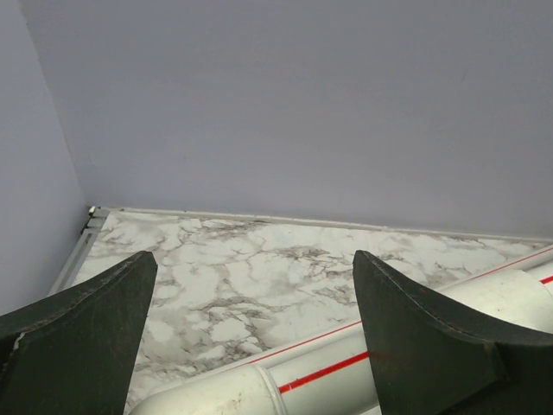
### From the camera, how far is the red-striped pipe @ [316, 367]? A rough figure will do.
12 cm.

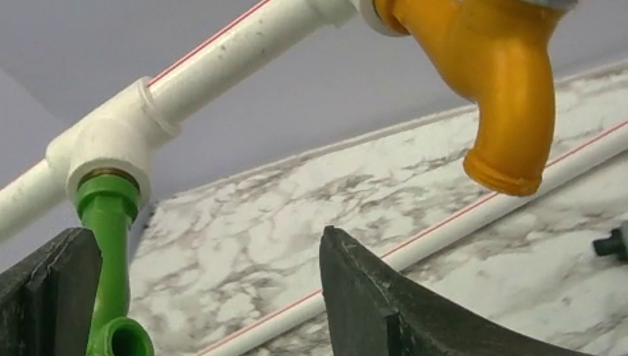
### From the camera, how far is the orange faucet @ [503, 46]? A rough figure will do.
16 cm.

